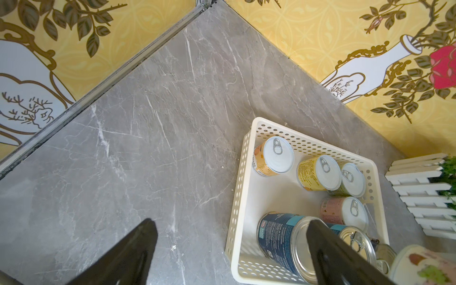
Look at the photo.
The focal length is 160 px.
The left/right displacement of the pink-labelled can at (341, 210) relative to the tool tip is 24.6 cm right.
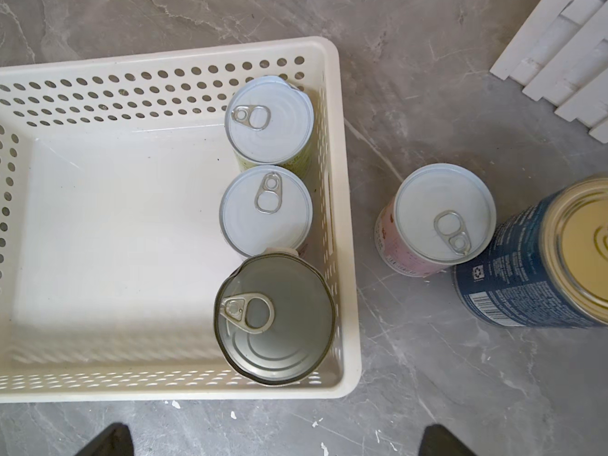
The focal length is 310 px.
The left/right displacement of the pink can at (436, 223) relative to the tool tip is 12.8 cm right.
